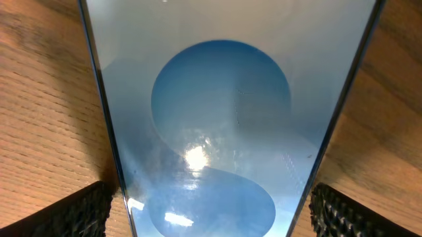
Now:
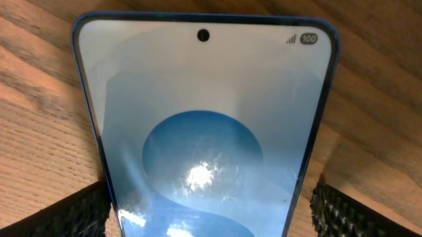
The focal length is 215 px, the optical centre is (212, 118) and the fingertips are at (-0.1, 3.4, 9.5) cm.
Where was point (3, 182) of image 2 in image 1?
out of view
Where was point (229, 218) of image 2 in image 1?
[245, 178]
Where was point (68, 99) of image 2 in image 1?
[54, 31]
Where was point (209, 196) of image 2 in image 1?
[225, 150]
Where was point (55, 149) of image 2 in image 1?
[42, 97]
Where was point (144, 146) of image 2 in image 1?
[153, 89]
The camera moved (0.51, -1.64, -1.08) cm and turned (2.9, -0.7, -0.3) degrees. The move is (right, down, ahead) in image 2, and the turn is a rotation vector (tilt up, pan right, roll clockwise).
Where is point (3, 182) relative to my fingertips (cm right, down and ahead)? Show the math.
In image 1: out of view, so can't triangulate
Depth by eye ≈ 9.5 cm
Right of the camera ≈ -9.4 cm
Down from the camera ≈ 2.8 cm
Offset = (right, down, depth) - fingertips = (-9.4, 2.8, 9.5) - (-0.1, 3.4, 9.5) = (-9.3, -0.6, 0.0) cm
Is that point where the fingertips would close? no
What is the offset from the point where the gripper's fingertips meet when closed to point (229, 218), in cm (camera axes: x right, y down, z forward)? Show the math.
In image 1: (245, 178)
Lens distortion: small
With the camera's turn undone = (245, 178) rotated by (-2.9, 0.7, 0.3) degrees = (248, 190)
Parallax in y = 190 - 218 = -28 px
Pixels from centre = 190 - 118 = 72 px
Depth = (focal length · move down - pixels from centre · move ahead) / parallax = (215 · (-1.64) - 72 · (-1.08)) / (-28) = (-352.6 - (-77.76)) / (-28) = -274.84 / (-28) = 9.8 cm
Right of the camera = (x - centre x) · depth / focal length = (229 - 212) · 9.8 / 215 = 0.8 cm
Down from the camera = (y - centre y) · depth / focal length = (218 - 118) · 9.8 / 215 = 4.6 cm
Offset = (right, down, depth) - fingertips = (0.8, 4.6, 9.8) - (-0.1, 3.4, 9.5) = (0.9, 1.2, 0.3) cm
Is that point where the fingertips would close? maybe
